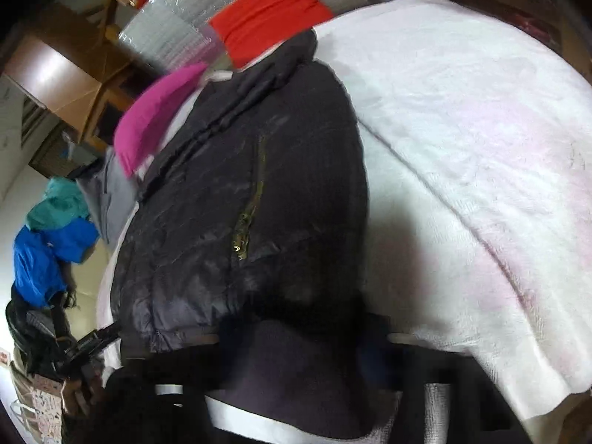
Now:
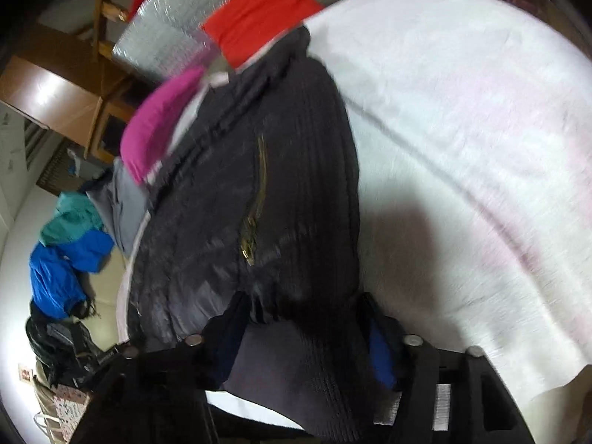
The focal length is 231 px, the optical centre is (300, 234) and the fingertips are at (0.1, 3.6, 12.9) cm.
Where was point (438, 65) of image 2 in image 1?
[451, 89]
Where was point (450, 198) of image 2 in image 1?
[456, 231]
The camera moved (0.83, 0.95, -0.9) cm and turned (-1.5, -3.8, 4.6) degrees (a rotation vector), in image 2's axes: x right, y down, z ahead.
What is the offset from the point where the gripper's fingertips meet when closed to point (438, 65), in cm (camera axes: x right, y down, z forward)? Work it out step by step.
Match in image 1: (451, 89)
Lens distortion: too large to triangulate
Estimated depth: about 14.3 cm
Right of the camera: about 13.0 cm
Down from the camera: about -15.9 cm
From the fingertips = (right, down, depth) - fingertips = (13.0, -15.9, 14.3) - (0.1, 3.6, 12.9) = (12.9, -19.5, 1.4) cm
Between the fingers? no
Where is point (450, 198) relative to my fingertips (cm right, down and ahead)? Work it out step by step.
Match in image 1: (456, 231)
Lens distortion: large, but it has little effect on this depth
Corrected for the turn = (456, 231) rotated by (1.5, 3.8, -4.6) degrees = (479, 211)
Shift in x = 479 - 450 = 29 px
Pixels from centre = 479 - 300 = 179 px
Depth = (focal length * move right - pixels from centre * move ahead) / shift = (231 * 0.83 - 179 * (-0.9)) / 29 = (191.73 - (-161.1)) / 29 = 352.83 / 29 = 12.2 cm
Right of the camera: about 9.5 cm
Down from the camera: about -2.3 cm
From the fingertips = (right, down, depth) - fingertips = (9.5, -2.3, 12.2) - (0.1, 3.6, 12.9) = (9.4, -5.9, -0.7) cm
Between the fingers? no
